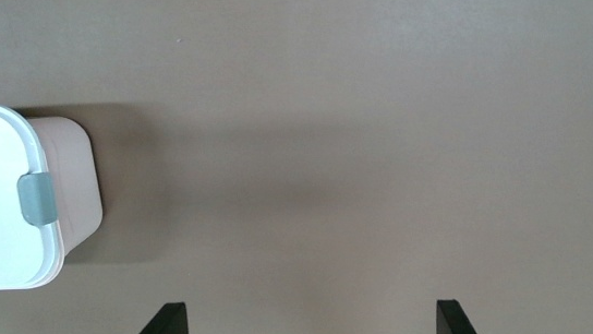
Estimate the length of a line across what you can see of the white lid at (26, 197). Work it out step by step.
Real size ≈ 21.5 cm
Endpoints: (26, 121), (26, 287)
Apparent size = 287 − 121 = 166 px
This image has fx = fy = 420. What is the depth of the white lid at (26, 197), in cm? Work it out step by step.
Depth = focal length × real size / apparent size = 420 × 21.5 / 166 = 54.4 cm
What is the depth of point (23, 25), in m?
0.623
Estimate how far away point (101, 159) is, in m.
0.662
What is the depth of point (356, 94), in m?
0.610
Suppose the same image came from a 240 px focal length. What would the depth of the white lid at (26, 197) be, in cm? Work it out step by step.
Depth = focal length × real size / apparent size = 240 × 21.5 / 166 = 31.1 cm
